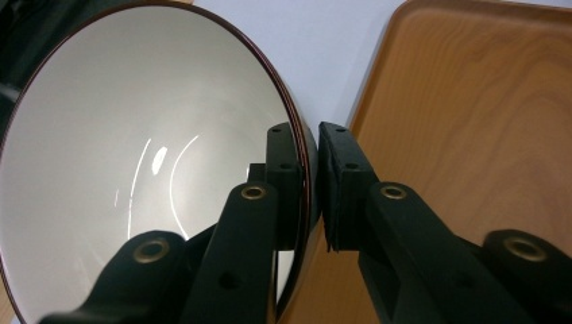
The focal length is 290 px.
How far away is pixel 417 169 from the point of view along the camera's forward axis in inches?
8.96

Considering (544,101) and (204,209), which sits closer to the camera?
(204,209)

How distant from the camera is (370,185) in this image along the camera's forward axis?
83mm

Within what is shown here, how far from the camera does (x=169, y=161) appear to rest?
0.573 ft

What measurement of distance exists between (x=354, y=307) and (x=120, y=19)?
222mm

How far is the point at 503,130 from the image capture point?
0.222 meters

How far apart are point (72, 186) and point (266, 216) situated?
15.0 cm

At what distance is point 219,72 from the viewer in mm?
144

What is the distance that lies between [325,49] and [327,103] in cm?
5.8

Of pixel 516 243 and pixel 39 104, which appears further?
pixel 39 104

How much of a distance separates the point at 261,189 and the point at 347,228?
2.8 centimetres

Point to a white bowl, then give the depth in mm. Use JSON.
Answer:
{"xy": [136, 168], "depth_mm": 175}

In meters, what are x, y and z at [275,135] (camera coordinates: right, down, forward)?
(-0.004, -0.009, 0.103)

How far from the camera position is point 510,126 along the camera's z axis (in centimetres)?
22.2

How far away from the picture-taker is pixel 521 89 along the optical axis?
8.98 inches

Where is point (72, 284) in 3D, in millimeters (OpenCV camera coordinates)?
(-110, 62, 149)

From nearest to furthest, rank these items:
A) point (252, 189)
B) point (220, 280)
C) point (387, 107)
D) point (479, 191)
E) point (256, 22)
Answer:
1. point (220, 280)
2. point (252, 189)
3. point (479, 191)
4. point (387, 107)
5. point (256, 22)

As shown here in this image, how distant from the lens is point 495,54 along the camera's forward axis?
9.48 inches
